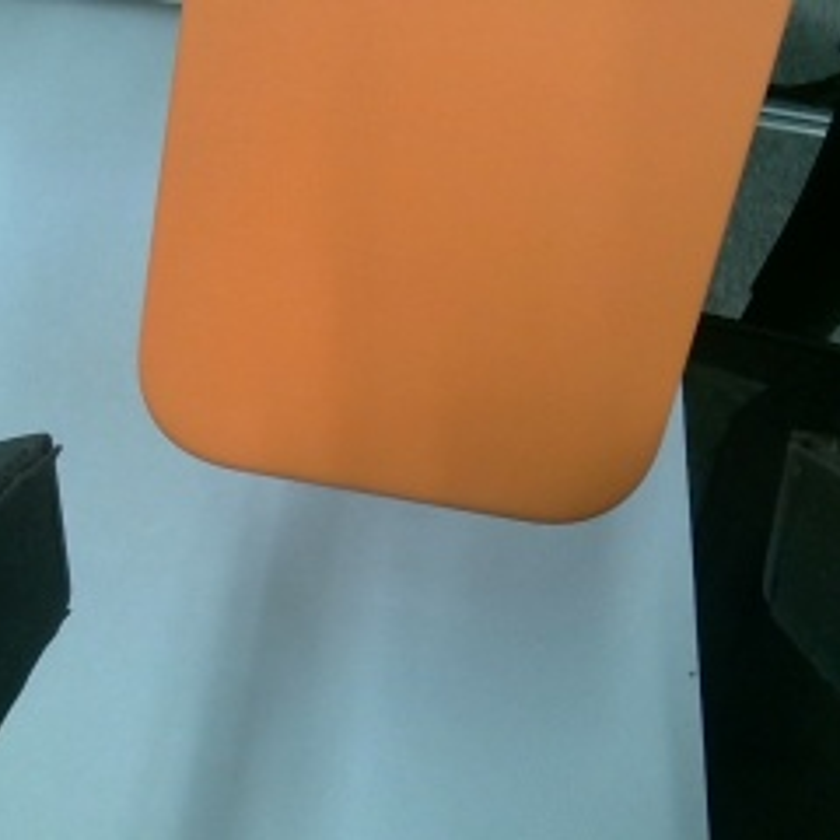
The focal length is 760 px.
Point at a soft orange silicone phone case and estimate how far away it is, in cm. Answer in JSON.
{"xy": [453, 169], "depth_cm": 9.8}
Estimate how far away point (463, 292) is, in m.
0.102
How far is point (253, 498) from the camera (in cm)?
18.0
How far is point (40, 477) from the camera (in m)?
0.083
